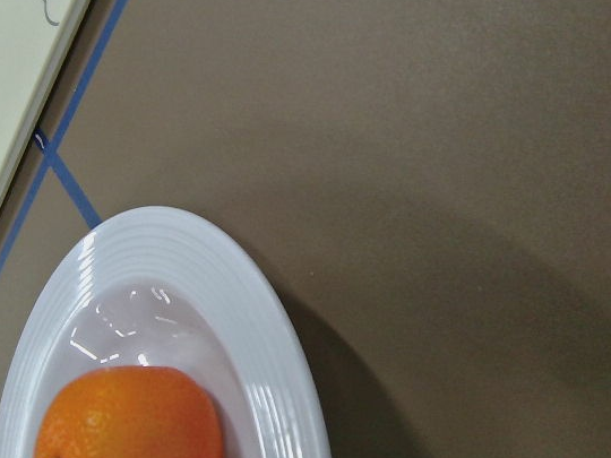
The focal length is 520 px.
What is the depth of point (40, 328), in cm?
24.7
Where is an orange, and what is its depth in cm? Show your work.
Position in the image: (128, 428)
Opposite edges: (41, 428), (220, 428)
Span in the image = 220 - 41 = 179 px
Actual span ~ 6.0 cm
Distance = focal length * actual span / span in the image = 520 * 6.0 / 179 = 17.4 cm
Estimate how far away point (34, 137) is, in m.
0.35
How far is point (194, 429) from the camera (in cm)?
17.3
